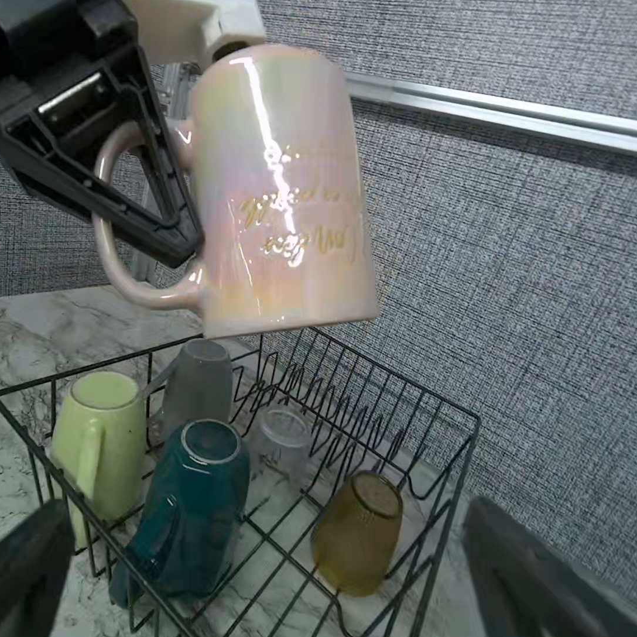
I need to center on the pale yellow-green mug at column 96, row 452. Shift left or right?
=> Left for the pale yellow-green mug at column 96, row 452.
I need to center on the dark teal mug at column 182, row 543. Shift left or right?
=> Left for the dark teal mug at column 182, row 543.
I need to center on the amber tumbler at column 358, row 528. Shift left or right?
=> Right for the amber tumbler at column 358, row 528.
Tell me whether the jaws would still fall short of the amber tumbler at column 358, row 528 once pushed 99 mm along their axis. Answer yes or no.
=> yes
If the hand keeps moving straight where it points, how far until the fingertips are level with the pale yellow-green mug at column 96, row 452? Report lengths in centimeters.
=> The pale yellow-green mug at column 96, row 452: 16.6 cm.
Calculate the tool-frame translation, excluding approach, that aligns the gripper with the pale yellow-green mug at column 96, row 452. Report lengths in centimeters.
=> It's 13.8 cm left and 15.1 cm down in the gripper's frame.
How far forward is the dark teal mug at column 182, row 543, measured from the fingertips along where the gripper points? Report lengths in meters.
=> The dark teal mug at column 182, row 543: 0.128 m.
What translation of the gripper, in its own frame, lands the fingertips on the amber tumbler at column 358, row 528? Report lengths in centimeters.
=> The fingertips will meet the amber tumbler at column 358, row 528 after a gripper-frame move of 7.8 cm right, 23.1 cm down and 16.3 cm forward.
